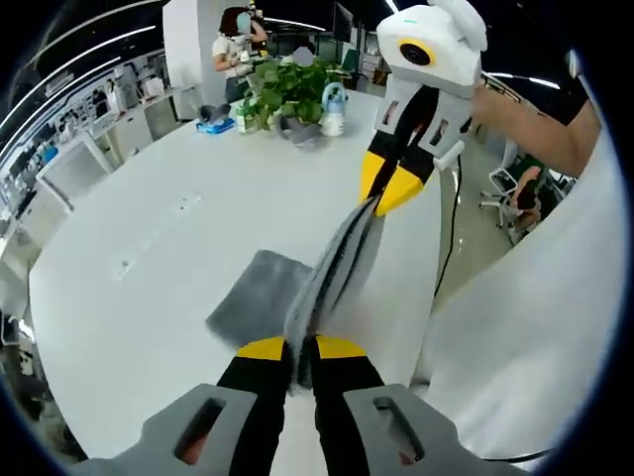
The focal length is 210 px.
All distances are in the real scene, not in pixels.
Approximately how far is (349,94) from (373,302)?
5.007 ft

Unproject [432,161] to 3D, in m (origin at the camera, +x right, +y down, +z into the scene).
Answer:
(0.095, -0.062, 0.134)

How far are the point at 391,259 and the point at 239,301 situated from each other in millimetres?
291

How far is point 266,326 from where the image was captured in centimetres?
28.6

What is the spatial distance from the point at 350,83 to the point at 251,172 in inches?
100.49

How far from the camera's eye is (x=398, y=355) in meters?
0.276

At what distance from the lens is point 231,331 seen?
0.283 metres

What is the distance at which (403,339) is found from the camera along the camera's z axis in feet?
0.959

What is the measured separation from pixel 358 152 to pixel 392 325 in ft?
1.816

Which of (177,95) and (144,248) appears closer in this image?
(144,248)

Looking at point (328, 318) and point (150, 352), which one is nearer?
point (328, 318)

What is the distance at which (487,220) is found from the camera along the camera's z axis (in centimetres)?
165.5

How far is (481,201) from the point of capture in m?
1.815

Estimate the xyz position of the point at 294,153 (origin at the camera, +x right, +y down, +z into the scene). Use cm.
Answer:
(-4.5, -27.4, 61.7)

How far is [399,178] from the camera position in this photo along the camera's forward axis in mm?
151

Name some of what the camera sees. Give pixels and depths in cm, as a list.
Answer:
- spray bottle (333, 109): 62.0 cm
- grey towel (332, 273): 12.9 cm
- white table (178, 238): 39.4 cm

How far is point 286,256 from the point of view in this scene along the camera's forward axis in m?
0.382

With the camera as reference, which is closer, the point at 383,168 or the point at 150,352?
the point at 383,168
